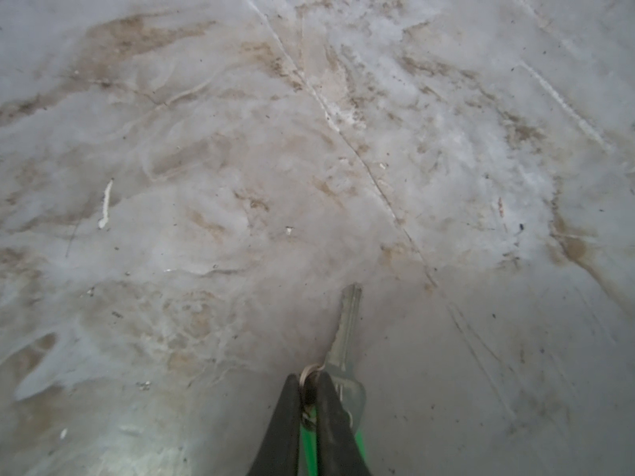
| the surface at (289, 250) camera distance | 11.2 cm |
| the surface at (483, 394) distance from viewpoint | 11.5 cm |
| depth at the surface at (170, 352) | 9.8 cm |
